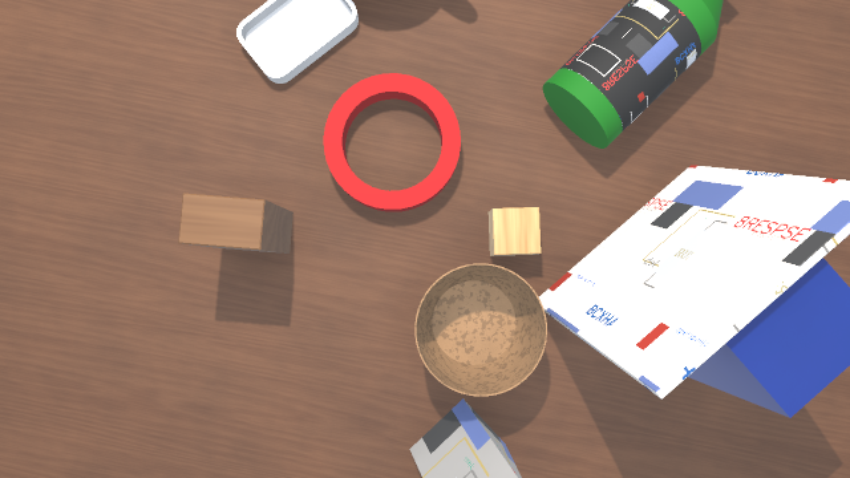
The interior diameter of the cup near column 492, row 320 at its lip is 8.9 centimetres.
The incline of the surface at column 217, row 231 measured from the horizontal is 0°.
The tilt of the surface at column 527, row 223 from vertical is 90°.
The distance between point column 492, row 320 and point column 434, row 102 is 17.3 centimetres.
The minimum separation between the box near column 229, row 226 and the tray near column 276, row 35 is 10.1 centimetres.
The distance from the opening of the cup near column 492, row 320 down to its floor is 6.4 centimetres.
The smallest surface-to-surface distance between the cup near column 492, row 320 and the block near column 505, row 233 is 1.0 centimetres.
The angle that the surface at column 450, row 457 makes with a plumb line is 21°.
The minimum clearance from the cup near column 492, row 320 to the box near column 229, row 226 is 10.8 centimetres.
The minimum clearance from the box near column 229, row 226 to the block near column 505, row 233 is 15.3 centimetres.
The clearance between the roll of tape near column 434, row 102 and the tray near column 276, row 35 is 4.0 centimetres.
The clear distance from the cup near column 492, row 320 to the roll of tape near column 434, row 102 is 5.8 centimetres.
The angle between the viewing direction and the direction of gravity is 3°.
